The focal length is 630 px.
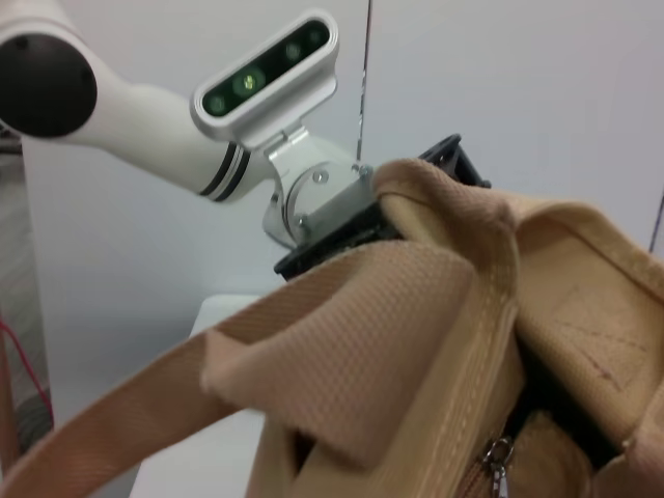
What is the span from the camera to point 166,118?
1.386ft

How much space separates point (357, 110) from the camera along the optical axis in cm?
75.8

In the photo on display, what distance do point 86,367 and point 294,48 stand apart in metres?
0.661

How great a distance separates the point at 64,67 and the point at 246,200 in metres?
0.408

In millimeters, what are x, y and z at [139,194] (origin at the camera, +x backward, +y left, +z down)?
(-776, 245, -69)

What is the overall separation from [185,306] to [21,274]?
1.927 metres

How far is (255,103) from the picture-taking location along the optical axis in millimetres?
344

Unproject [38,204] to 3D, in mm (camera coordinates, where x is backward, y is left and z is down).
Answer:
(-781, 370, -56)

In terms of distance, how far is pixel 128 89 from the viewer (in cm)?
40.8

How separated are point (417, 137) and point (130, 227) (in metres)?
0.376

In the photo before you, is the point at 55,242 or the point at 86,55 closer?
the point at 86,55

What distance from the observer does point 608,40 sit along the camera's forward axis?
736mm

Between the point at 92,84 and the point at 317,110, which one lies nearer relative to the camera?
the point at 92,84

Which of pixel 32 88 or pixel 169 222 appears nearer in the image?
pixel 32 88

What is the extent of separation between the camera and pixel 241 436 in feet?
1.896

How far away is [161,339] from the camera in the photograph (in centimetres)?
85.0

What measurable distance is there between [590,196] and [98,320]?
0.661 metres

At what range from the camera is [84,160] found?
0.760m

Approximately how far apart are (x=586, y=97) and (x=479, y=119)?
128 millimetres

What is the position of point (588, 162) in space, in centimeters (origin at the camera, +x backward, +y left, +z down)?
(-79.0, -31.1, -11.0)

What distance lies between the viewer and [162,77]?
734mm
